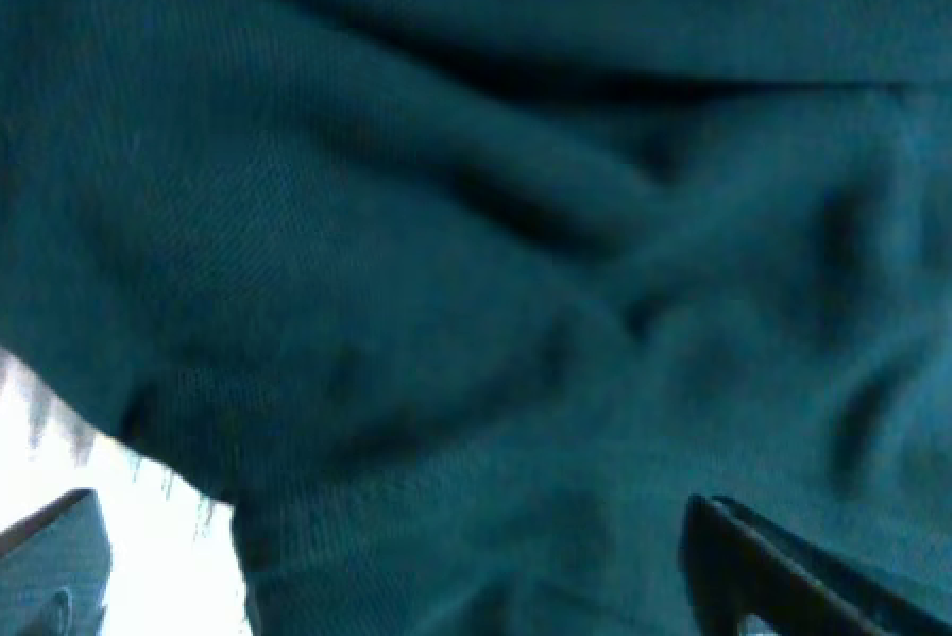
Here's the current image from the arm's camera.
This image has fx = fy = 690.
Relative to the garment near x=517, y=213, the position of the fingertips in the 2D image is lower.
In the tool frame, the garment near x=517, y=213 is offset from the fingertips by 19 millimetres right, 29 millimetres up and 46 millimetres forward.
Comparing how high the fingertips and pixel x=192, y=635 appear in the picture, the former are higher.
